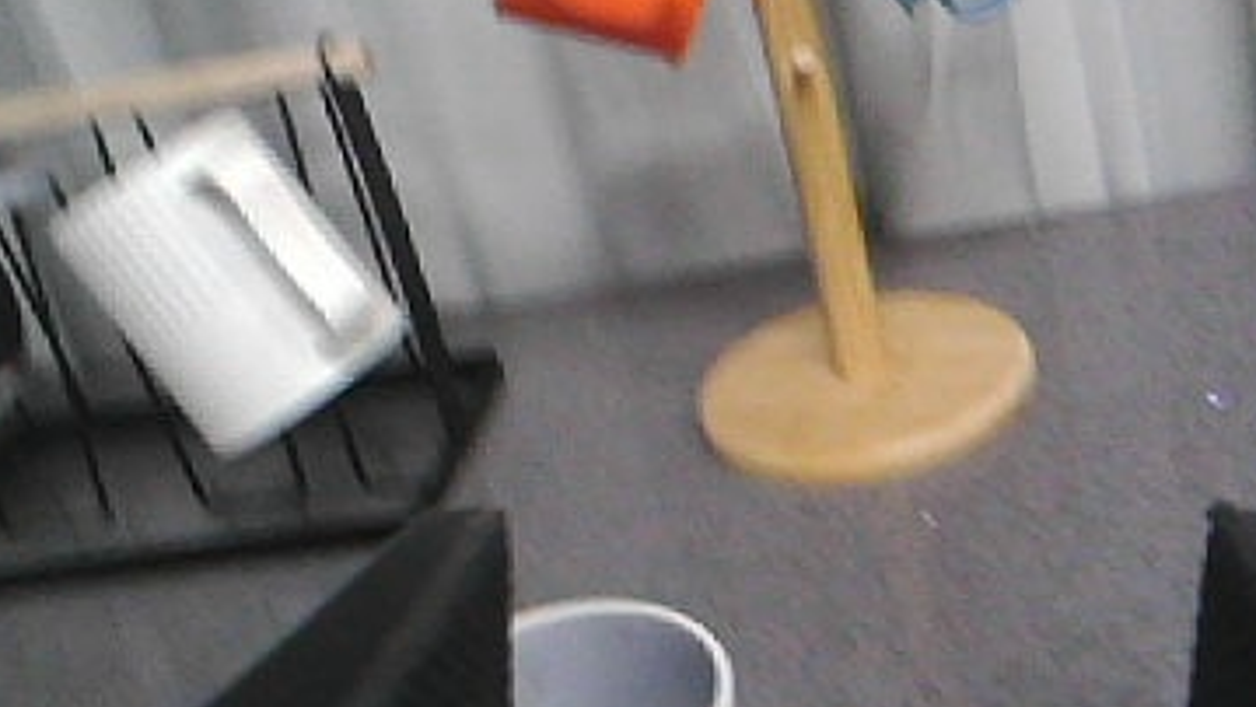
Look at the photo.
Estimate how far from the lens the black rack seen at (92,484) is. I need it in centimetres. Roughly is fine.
73 cm
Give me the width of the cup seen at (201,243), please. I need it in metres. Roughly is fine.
0.10 m
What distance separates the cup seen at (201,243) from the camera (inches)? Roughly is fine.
23 in
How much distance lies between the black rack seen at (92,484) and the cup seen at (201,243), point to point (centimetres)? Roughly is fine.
19 cm
